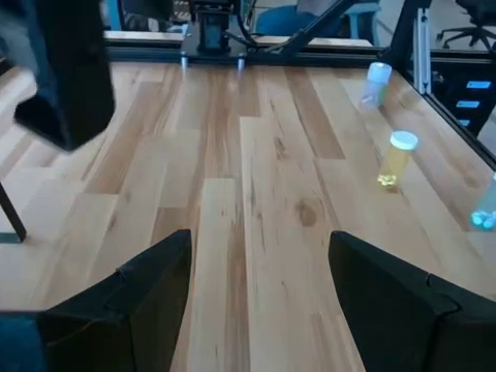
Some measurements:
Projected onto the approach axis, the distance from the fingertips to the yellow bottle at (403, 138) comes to 25.1 cm.
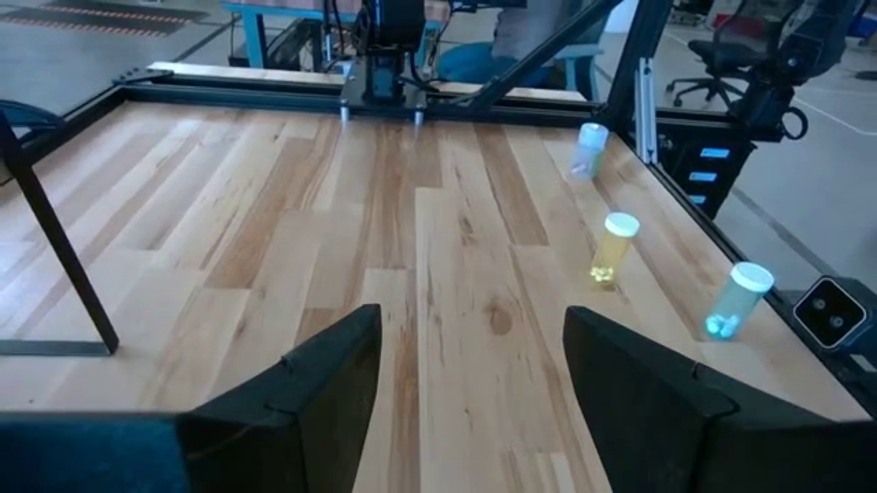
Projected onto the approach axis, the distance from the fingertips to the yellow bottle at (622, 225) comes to 25.5 cm.
